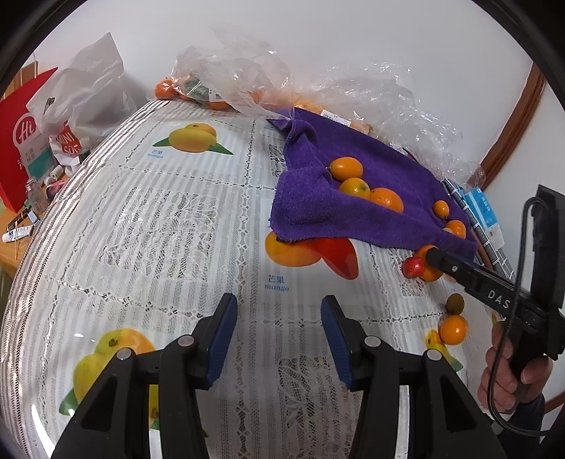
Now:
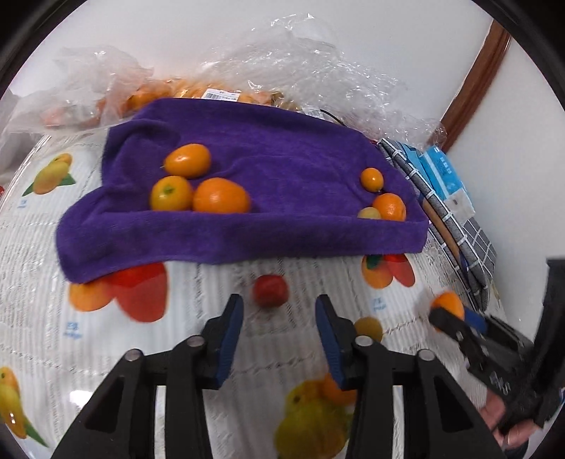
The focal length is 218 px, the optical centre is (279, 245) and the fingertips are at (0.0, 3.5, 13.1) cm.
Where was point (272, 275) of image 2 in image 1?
[417, 257]
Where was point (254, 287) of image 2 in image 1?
[402, 266]
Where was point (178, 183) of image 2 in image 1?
[366, 185]
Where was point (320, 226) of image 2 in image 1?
[434, 233]
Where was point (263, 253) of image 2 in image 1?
[408, 245]
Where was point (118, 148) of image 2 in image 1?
[296, 140]
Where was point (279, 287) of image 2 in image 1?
[422, 265]
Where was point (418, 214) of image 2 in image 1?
[471, 238]
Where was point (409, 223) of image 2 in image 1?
[468, 242]
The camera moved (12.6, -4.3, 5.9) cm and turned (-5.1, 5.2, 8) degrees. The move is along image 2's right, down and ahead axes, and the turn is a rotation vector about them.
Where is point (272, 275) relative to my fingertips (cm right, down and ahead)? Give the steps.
Same point in image 1: (417, 257)
Lens distortion: too large to triangulate
Estimated depth ~ 14.0 cm
Right of the camera = (x - centre x) * depth / focal length = (272 - 279) * 14.0 / 218 = -0.4 cm
Down from the camera = (y - centre y) * depth / focal length = (275 - 245) * 14.0 / 218 = 1.9 cm
Offset = (right, down, depth) - fingertips = (-0.4, 1.9, 14.0) - (0.0, 3.5, 13.1) = (-0.4, -1.6, 0.9) cm
Between the fingers? maybe
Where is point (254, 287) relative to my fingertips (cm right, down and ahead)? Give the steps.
Same point in image 1: (402, 266)
Lens distortion: too large to triangulate
Estimated depth ~ 13.6 cm
Right of the camera = (x - centre x) * depth / focal length = (254 - 279) * 13.6 / 218 = -1.6 cm
Down from the camera = (y - centre y) * depth / focal length = (287 - 245) * 13.6 / 218 = 2.6 cm
Offset = (right, down, depth) - fingertips = (-1.6, 2.6, 13.6) - (0.0, 3.5, 13.1) = (-1.6, -0.9, 0.5) cm
Between the fingers? maybe
